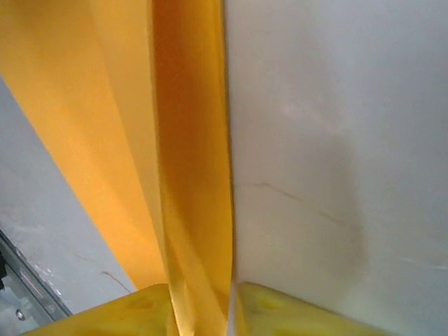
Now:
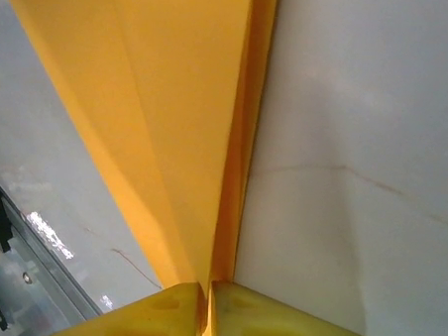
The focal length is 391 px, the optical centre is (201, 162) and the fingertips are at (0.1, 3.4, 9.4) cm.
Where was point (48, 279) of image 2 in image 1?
[41, 314]
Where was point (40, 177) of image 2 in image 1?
[38, 214]
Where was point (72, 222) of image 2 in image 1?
[67, 252]
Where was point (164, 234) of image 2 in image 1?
[148, 250]
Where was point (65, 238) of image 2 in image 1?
[59, 268]
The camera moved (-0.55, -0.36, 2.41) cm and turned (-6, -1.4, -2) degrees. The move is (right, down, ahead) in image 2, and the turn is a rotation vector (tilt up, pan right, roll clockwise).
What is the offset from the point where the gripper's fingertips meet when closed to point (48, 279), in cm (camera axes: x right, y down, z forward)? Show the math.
Same point in image 1: (41, 314)
Lens distortion: small, but there's too little parallax to triangulate reliably
Estimated depth ≈ 25.6 cm
Right of the camera = (x − centre x) × depth ÷ focal length = (48 − 201) × 25.6 ÷ 391 = -10.0 cm
Down from the camera = (y − centre y) × depth ÷ focal length = (279 − 162) × 25.6 ÷ 391 = 7.7 cm
Offset = (right, down, depth) − fingertips = (-10.0, 7.7, 25.6) − (0.1, 3.4, 9.4) = (-10.1, 4.3, 16.2) cm
Between the fingers? no
